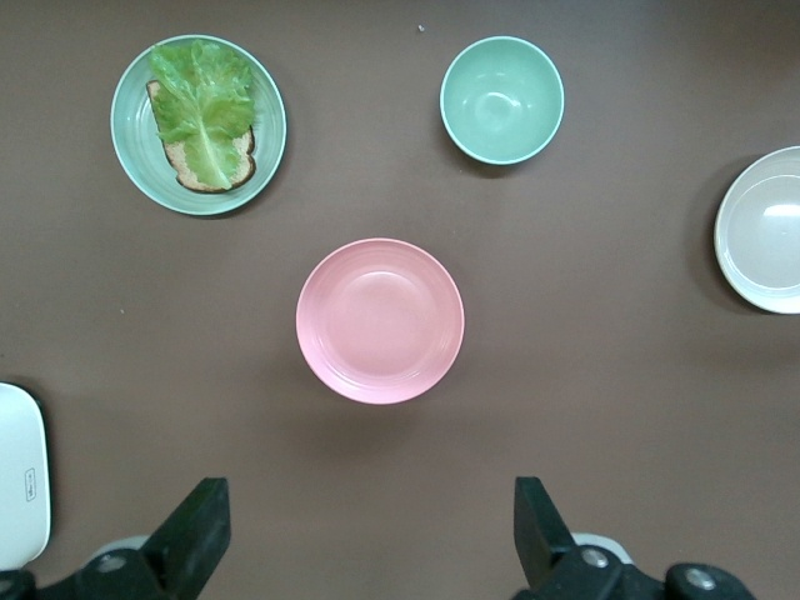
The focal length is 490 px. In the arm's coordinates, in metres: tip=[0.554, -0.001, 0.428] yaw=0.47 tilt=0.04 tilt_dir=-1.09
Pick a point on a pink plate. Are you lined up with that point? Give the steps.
Pink plate: at (379, 306)
Spot straight below the gripper: (395, 311)
Offset right in the image ≈ -0.020 m
Offset up in the image ≈ 0.005 m
Image right, in the arm's axes = (cos(yaw), sin(yaw)) = (cos(0.47), sin(0.47)) = (0.892, 0.453)
Image up, in the arm's axes = (-sin(yaw), cos(yaw)) = (-0.453, 0.892)
Move = offset right * image right + offset up * image up = -0.020 * (0.892, 0.453) + 0.005 * (-0.453, 0.892) = (-0.020, -0.005) m
Target = tip + move = (0.554, -0.001) + (-0.020, -0.005) = (0.534, -0.006) m
Distance to move = sqrt((-0.020)^2 + (-0.005)^2) = 0.021 m
Lined up (within 0.02 m)? 0.021 >= 0.02, so no
